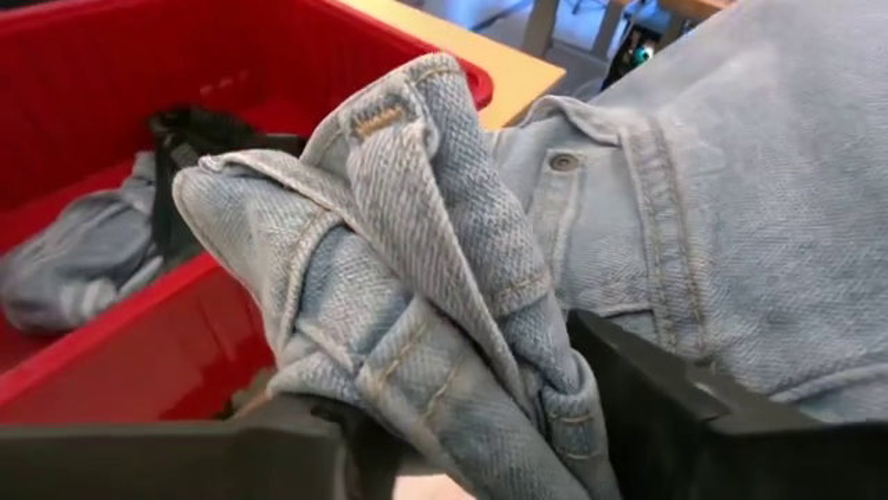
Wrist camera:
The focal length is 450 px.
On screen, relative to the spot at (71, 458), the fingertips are higher.
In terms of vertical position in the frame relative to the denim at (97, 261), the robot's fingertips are further down.
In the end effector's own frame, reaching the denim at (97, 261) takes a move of 316 millimetres left, 82 millimetres down and 263 millimetres forward.
